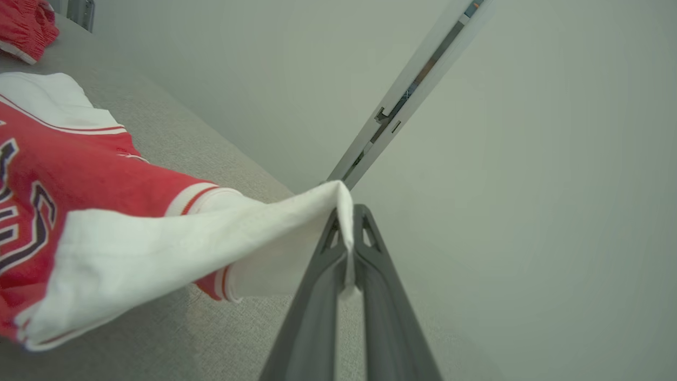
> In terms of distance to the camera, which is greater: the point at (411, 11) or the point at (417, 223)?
The more distant is the point at (417, 223).
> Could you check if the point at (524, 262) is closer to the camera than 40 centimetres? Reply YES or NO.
NO
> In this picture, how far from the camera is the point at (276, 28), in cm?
Around 68.4 centimetres.
